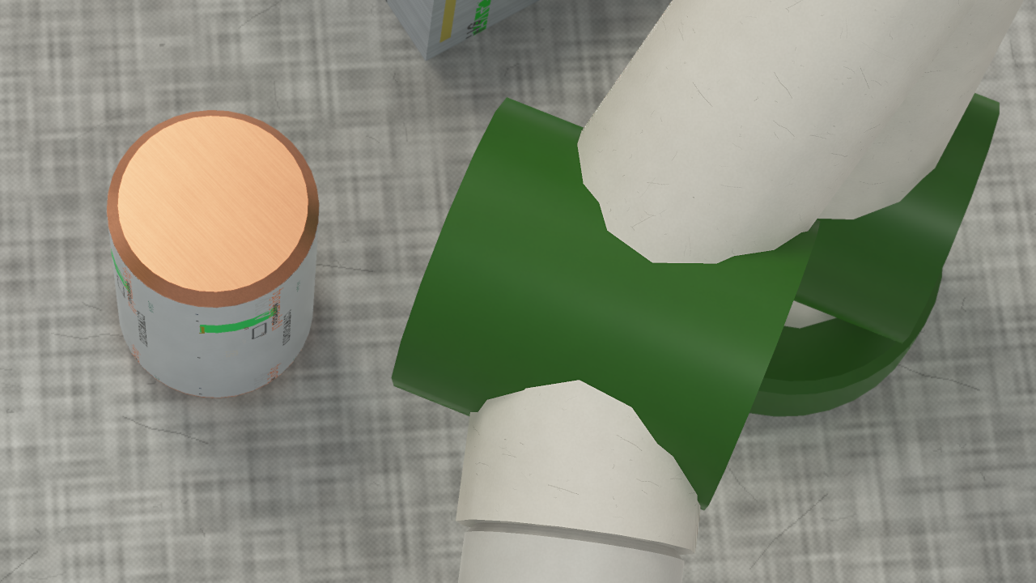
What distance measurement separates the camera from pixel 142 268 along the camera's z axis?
1036mm

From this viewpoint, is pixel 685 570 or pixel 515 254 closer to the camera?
pixel 515 254

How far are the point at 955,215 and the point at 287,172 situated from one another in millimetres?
233

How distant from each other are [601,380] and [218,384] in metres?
0.296

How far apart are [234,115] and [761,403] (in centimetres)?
23.2

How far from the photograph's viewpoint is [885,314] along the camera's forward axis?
1.053m

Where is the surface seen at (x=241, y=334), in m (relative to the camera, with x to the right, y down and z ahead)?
(-0.098, 0.015, 1.068)

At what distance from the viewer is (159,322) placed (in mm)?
1066

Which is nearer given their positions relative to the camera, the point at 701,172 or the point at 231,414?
the point at 701,172

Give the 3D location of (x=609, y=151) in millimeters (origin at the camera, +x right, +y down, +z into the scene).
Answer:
(26, -40, 855)

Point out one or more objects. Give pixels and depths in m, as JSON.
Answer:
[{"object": "can", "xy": [214, 252], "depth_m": 1.039}]

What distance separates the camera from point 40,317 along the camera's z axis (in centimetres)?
114.1

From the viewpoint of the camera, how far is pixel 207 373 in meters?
1.105

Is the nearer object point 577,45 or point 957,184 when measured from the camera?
point 957,184

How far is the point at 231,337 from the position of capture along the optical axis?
106.8cm

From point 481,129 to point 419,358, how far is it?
32.8 cm

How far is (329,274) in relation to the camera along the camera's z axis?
1157 mm

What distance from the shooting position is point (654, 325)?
847 mm
